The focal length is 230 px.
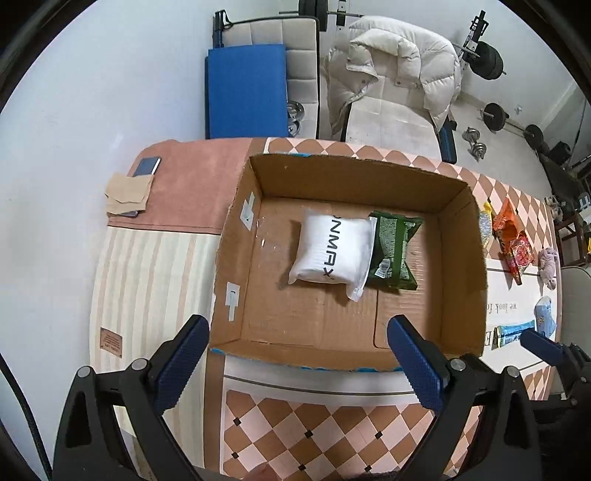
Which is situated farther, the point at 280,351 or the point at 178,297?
the point at 178,297

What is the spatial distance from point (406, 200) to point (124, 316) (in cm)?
56.3

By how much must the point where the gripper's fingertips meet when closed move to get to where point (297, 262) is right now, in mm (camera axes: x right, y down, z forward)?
(-1, -20, 166)

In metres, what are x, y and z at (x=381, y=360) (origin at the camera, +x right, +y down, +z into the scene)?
(0.104, 0.136, 0.245)

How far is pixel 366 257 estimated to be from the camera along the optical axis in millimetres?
309

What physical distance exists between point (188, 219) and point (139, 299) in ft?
0.599

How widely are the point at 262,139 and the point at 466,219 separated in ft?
1.327

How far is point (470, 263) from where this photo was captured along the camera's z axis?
0.254 metres

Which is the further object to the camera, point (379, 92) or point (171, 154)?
point (379, 92)

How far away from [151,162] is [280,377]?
1.738 feet

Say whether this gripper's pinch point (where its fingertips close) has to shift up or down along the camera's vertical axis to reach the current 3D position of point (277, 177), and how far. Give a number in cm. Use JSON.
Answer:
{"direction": "up", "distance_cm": 14.3}

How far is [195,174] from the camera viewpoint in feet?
1.341

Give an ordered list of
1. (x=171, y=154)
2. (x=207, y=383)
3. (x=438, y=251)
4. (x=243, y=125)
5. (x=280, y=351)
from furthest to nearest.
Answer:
(x=243, y=125)
(x=171, y=154)
(x=438, y=251)
(x=207, y=383)
(x=280, y=351)

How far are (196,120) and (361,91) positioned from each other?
0.695 m

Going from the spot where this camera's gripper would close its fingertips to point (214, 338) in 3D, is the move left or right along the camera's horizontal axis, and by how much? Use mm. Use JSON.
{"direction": "left", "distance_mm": 95}

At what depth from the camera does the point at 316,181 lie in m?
0.321

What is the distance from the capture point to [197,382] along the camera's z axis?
0.996 ft

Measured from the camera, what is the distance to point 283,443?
0.271 m

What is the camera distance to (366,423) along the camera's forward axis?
0.904 feet

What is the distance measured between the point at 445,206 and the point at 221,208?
1.301ft

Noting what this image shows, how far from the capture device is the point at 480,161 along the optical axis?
3.950 ft

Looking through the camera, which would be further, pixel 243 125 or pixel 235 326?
pixel 243 125

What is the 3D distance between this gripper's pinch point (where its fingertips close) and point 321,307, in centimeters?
20.3

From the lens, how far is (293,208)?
367 mm

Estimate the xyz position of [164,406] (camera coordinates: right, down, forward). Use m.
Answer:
(-0.052, 0.061, 0.061)

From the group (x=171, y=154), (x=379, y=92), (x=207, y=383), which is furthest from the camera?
(x=379, y=92)

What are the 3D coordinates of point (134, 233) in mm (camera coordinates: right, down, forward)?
(-345, -36, 382)
